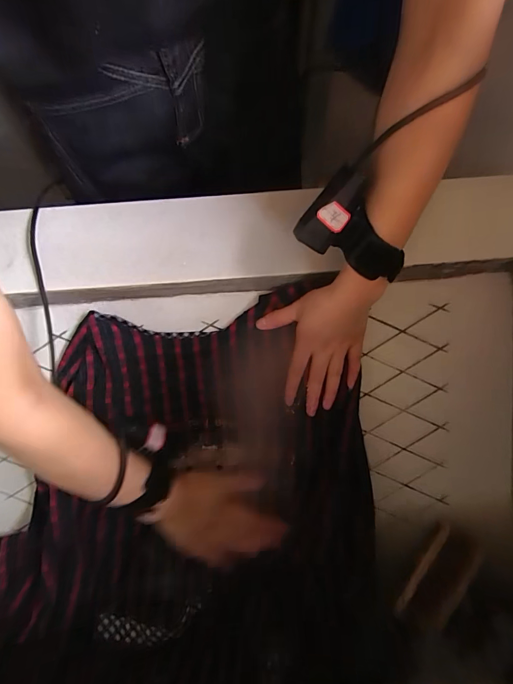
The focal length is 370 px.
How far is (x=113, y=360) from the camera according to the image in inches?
16.71

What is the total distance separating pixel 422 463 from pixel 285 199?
35.8 cm

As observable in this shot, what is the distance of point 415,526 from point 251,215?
424mm

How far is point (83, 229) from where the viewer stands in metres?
0.419

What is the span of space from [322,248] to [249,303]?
4.86 inches

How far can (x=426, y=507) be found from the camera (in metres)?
0.460

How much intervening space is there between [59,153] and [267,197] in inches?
9.70

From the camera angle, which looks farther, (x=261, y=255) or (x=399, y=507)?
(x=399, y=507)

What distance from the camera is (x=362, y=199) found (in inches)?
12.33

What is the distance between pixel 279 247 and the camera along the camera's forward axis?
1.322ft

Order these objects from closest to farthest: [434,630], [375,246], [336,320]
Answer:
[375,246], [336,320], [434,630]

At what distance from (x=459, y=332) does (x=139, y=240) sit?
0.385 m

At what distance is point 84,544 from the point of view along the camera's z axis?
414 mm

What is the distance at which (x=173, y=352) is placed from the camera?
1.440 feet

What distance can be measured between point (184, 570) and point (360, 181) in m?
0.455

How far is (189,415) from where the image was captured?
0.448m

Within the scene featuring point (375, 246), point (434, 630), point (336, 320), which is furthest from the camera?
point (434, 630)

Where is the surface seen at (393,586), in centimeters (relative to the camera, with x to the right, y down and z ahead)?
(16.3, 29.0, 43.7)

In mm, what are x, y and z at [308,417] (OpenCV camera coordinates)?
(61, 90, 441)

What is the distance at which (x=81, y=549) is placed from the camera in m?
0.409

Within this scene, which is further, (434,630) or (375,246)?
(434,630)

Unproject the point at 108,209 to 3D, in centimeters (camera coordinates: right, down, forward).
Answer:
(-17.2, -15.3, 42.9)

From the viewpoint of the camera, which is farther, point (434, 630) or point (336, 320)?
point (434, 630)
